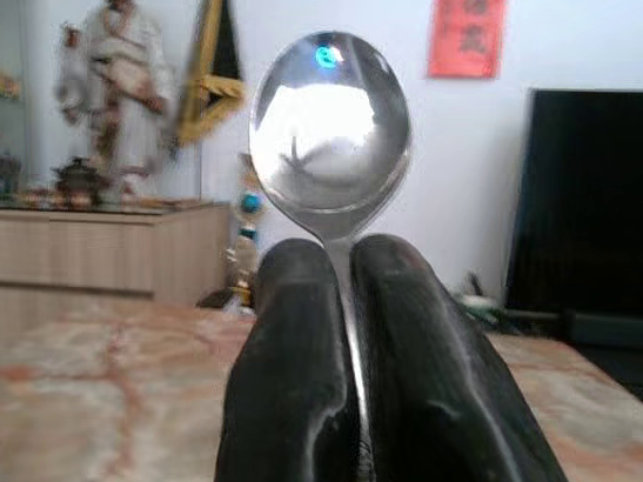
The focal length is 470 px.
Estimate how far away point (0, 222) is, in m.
0.952
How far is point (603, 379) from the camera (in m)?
0.649
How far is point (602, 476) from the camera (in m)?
0.403
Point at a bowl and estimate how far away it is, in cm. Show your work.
Pixel: (330, 136)
Opposite edges: (279, 210), (381, 56)
Apparent span = √((381 − 279)² + (210 − 56)²) = 185 px
Real span ≈ 4.6 cm
Distance = focal length × real span / apparent span = 470 × 4.6 / 185 = 11.7 cm
